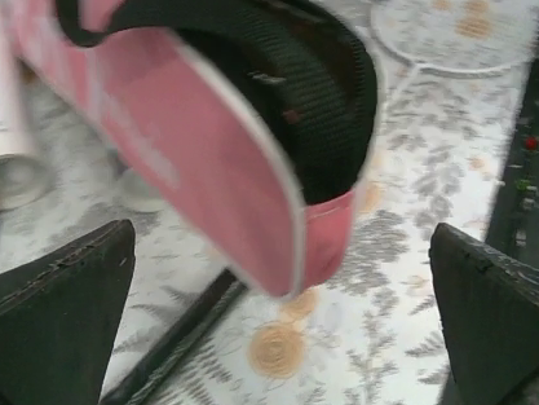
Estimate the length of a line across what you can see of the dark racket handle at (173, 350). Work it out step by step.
Actual size: about 2.3 cm
Endpoints: (159, 339), (184, 359)
Size in pixels = sqrt((184 - 159)^2 + (359 - 339)^2) = 32 px
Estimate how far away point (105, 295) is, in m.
0.126
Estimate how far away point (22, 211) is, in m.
0.462
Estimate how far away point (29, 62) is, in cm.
53.1
